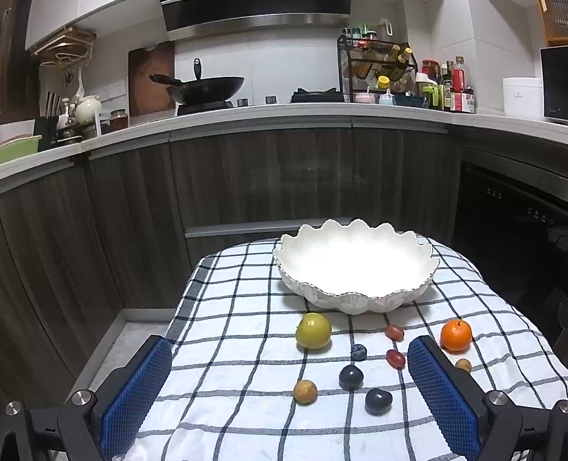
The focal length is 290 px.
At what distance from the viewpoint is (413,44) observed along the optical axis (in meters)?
1.09

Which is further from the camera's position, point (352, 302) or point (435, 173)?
point (435, 173)

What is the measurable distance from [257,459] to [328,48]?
154.1 centimetres

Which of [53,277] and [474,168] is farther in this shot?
[474,168]

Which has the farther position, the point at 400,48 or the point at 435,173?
the point at 400,48

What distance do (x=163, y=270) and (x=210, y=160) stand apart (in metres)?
0.47

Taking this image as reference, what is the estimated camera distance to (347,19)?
1.09 meters

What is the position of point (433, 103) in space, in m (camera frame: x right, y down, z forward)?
(0.606, -0.534, 0.980)

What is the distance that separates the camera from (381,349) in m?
0.34

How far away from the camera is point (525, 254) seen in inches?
22.06

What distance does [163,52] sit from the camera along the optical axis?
118.3 cm

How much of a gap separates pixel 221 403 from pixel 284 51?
57.10 inches

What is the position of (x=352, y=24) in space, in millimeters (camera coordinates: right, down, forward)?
(330, -1035, 1128)

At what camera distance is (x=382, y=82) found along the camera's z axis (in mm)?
1069

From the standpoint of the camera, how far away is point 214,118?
0.82 meters

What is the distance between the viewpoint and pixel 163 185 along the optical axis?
911mm

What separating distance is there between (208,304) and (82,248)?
28.32 inches

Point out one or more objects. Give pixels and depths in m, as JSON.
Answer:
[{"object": "wok", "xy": [204, 87], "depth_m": 0.966}, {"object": "checked cloth", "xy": [246, 429], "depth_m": 0.241}, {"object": "yellow-green fruit", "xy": [314, 331], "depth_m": 0.339}, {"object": "empty white scalloped bowl", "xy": [356, 265], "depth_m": 0.557}, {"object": "blueberry", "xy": [358, 351], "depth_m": 0.327}]
